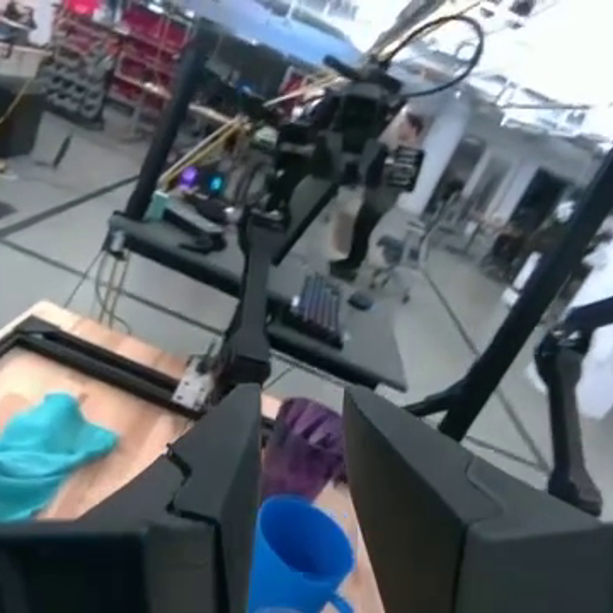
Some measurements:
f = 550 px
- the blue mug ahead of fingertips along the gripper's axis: 0.293 m
